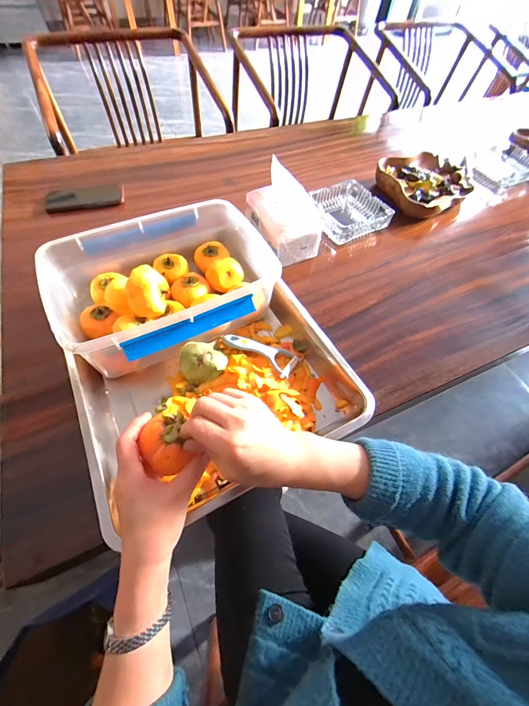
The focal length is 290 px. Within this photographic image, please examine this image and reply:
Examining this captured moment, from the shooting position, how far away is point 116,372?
0.425 m

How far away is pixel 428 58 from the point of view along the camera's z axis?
5.510ft

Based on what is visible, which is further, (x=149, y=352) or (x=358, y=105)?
(x=358, y=105)

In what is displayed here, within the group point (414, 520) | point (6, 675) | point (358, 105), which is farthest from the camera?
point (358, 105)

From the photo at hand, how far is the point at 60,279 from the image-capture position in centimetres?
44.2

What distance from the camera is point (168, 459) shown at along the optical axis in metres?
0.275

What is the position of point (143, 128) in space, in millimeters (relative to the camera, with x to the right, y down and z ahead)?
(-555, -1030, 1346)

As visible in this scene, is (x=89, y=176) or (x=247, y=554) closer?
(x=247, y=554)

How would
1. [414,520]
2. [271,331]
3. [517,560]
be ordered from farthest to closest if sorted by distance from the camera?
[271,331] > [414,520] > [517,560]

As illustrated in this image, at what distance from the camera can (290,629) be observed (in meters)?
0.387

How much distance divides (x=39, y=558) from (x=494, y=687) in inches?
16.23

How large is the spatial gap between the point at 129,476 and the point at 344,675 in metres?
0.235

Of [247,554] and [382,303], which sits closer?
[247,554]

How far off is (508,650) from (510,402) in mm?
1567

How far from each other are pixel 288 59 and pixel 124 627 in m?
2.006

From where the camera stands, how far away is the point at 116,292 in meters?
0.414

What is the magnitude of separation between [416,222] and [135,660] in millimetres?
875

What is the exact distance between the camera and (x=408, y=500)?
0.280 metres

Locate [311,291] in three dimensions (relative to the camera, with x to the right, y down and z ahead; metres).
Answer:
(0.089, -0.115, 0.551)

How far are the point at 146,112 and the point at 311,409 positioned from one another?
157.7 cm

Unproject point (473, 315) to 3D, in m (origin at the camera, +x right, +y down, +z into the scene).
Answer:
(0.398, -0.072, 0.560)

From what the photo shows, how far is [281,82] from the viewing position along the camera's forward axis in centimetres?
145.5

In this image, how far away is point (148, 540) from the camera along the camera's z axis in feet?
0.804
